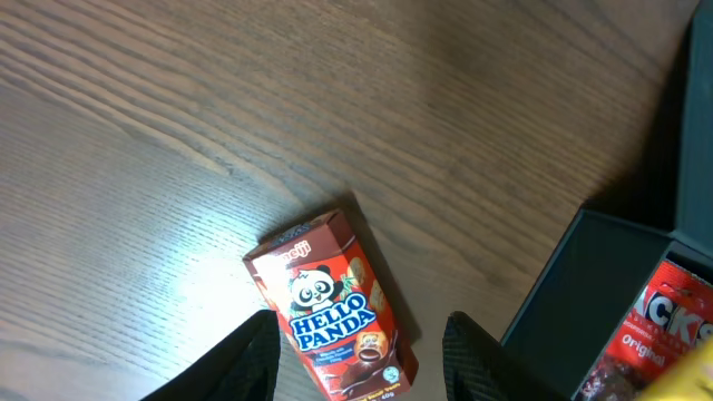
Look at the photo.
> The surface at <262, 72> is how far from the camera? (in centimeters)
Its depth is about 25.7 cm.
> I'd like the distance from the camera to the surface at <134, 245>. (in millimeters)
It's 273 mm away.
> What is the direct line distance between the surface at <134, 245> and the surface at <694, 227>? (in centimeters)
Close to 37.6 cm.
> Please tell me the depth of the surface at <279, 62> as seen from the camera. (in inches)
Somewhere near 10.1 in.
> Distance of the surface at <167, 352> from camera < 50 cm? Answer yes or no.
yes
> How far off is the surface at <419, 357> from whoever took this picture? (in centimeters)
30.6 cm or so.
